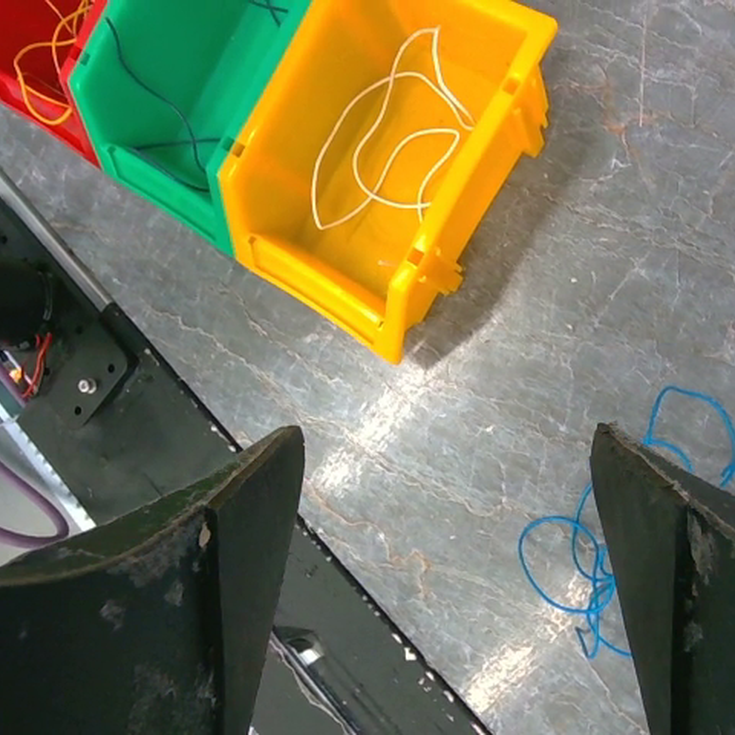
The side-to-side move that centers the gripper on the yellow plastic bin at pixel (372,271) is 44 millimeters to the left.
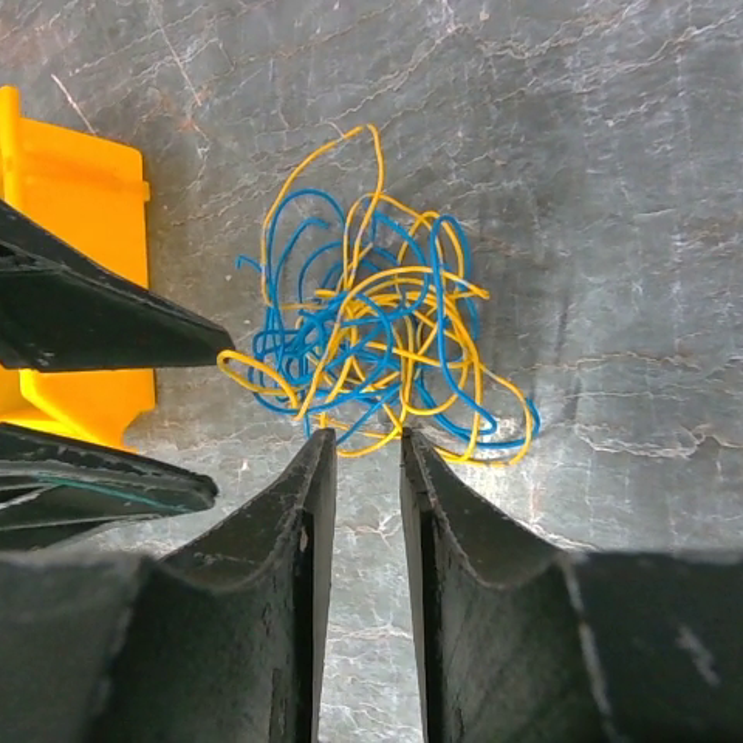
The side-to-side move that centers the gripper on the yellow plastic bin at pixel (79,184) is 142 millimeters to the left.
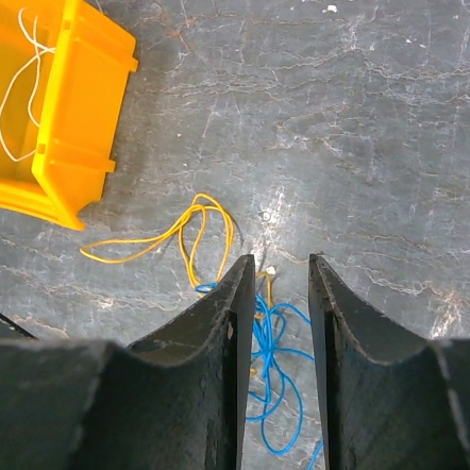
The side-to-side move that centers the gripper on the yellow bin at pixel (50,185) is 164 millimeters to the left.
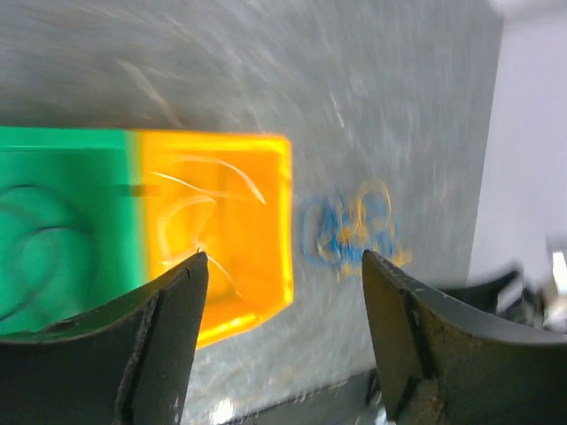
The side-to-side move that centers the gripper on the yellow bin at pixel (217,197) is 63 millimeters to the left.
